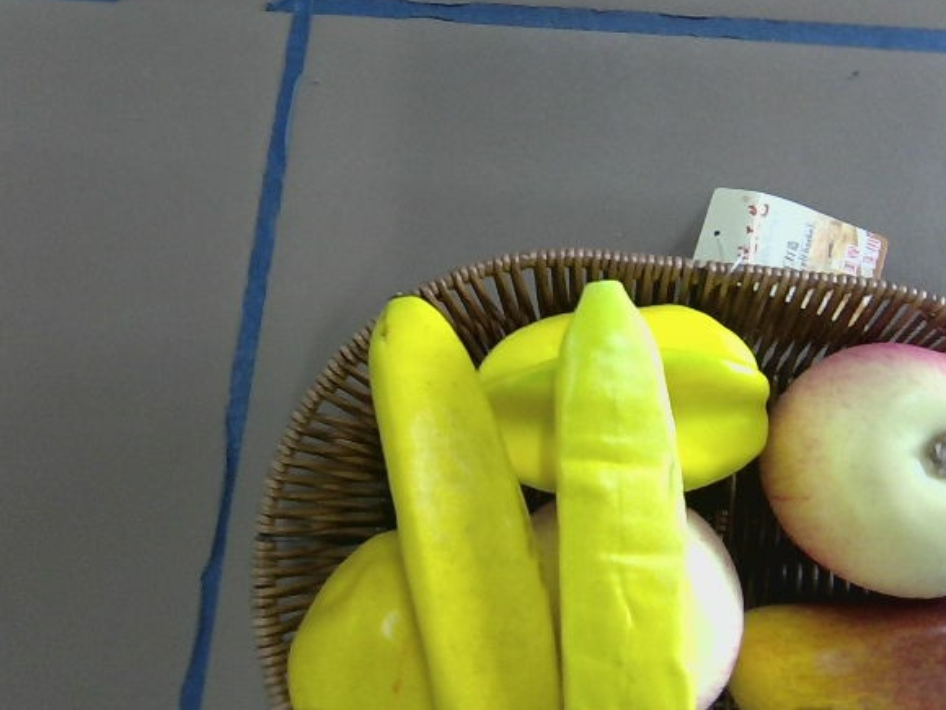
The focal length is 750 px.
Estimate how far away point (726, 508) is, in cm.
29.4
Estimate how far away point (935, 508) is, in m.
0.22
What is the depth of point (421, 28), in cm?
33.9
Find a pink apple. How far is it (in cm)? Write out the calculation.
Pixel: (883, 457)
Edge pixels: (882, 343), (882, 591)
Apparent size = 591 - 343 = 248 px
Actual size ≈ 7.8 cm
Distance = focal length × actual size / apparent size = 750 × 7.8 / 248 = 23.6 cm
